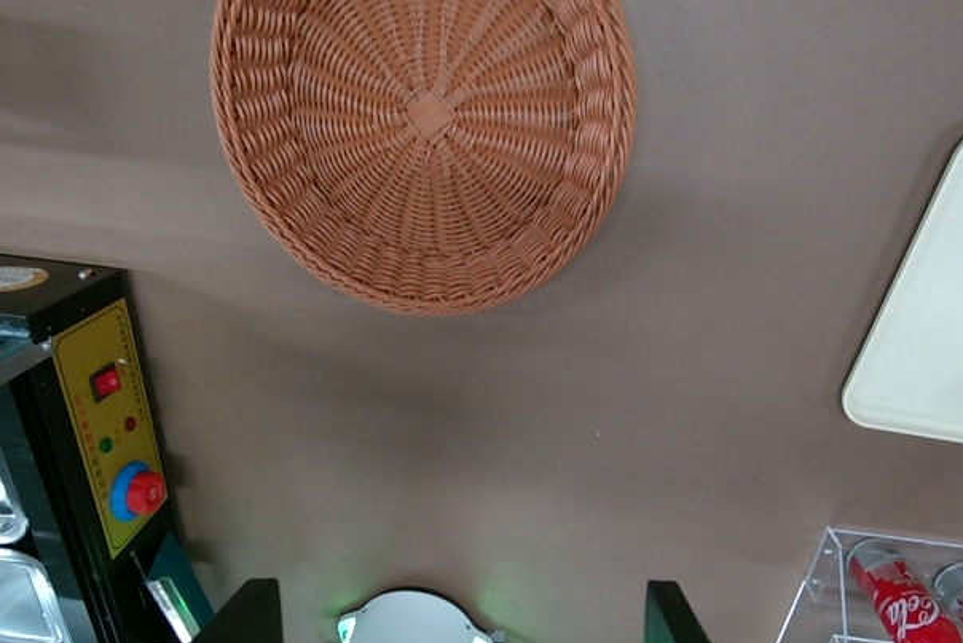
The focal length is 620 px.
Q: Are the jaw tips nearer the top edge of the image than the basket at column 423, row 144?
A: No
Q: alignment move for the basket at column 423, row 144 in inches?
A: Left: 2 in and up: 7 in
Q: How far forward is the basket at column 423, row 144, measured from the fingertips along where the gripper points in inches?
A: 14 in
